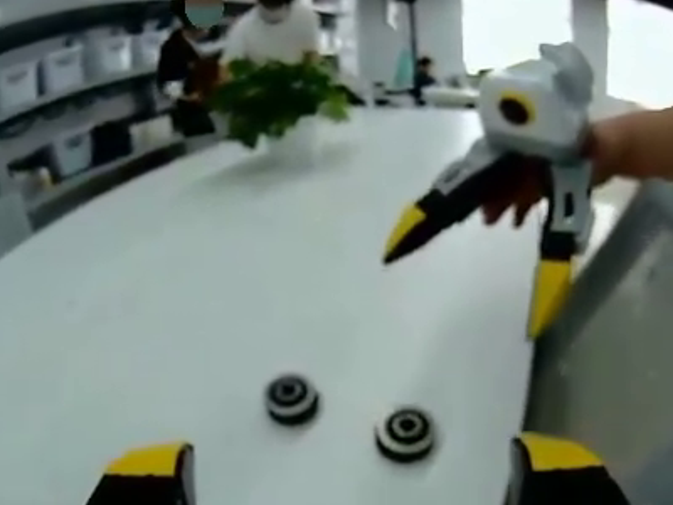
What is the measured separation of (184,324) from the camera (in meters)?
0.376

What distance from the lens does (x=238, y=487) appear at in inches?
8.16

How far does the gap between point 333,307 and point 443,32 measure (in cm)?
521.5

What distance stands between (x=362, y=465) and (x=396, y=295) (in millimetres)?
203

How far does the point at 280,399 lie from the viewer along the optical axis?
0.255 m

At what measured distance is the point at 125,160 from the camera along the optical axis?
1.916m

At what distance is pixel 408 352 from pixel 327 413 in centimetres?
9.5

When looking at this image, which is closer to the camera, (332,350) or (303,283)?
(332,350)

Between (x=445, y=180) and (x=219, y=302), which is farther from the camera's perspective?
(x=219, y=302)

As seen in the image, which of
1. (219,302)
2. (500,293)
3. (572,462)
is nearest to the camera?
(572,462)

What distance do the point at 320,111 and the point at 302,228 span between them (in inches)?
16.15

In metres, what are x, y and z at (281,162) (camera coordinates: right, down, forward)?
(-0.141, -0.233, 0.898)

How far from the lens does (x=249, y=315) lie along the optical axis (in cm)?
38.2

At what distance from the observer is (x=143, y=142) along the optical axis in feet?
6.911

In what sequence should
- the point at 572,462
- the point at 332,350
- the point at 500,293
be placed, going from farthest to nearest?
the point at 500,293 > the point at 332,350 > the point at 572,462

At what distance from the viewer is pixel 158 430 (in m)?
0.251

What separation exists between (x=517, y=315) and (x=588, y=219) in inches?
6.59

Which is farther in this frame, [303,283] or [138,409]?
[303,283]

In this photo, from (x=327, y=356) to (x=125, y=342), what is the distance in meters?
0.239

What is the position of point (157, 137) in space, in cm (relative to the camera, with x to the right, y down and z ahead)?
(-125.6, -82.9, 220.6)

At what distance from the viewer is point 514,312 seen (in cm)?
34.3

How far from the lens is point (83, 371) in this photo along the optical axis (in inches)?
12.35

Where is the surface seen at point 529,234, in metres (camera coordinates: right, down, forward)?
(0.289, -0.031, 0.483)
